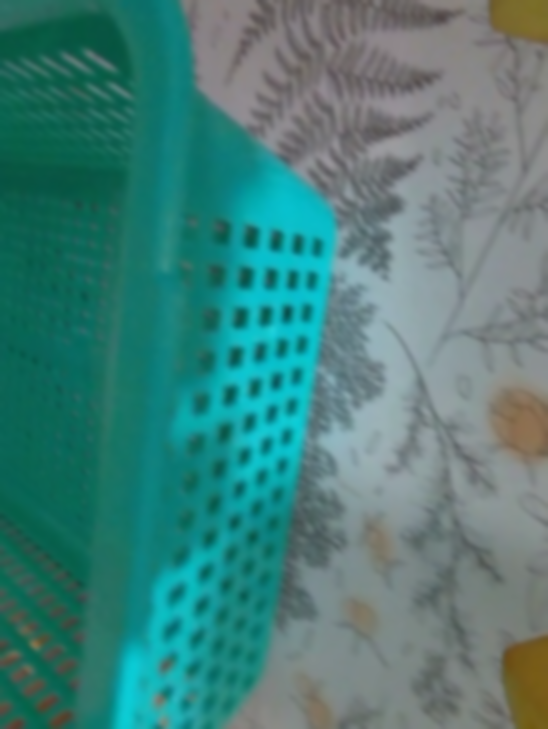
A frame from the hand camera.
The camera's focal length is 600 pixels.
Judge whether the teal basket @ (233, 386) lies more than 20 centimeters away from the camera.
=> No.
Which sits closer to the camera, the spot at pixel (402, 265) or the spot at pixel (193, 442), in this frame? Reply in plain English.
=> The spot at pixel (193, 442) is the nearer one.
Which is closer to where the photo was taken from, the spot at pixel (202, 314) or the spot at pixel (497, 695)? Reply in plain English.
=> The spot at pixel (202, 314), it seems.
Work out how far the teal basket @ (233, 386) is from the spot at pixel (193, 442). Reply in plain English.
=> It's about 1.9 centimeters.
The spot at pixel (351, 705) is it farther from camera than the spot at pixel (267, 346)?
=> Yes.
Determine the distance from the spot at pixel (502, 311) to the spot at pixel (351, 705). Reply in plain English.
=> Roughly 15.2 centimeters.
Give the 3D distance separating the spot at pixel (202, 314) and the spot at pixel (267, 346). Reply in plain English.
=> I get 3.8 centimeters.
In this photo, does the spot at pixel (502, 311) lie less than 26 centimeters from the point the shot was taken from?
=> Yes.
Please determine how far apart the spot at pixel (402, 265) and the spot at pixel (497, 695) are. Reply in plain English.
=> That's roughly 13.7 centimeters.
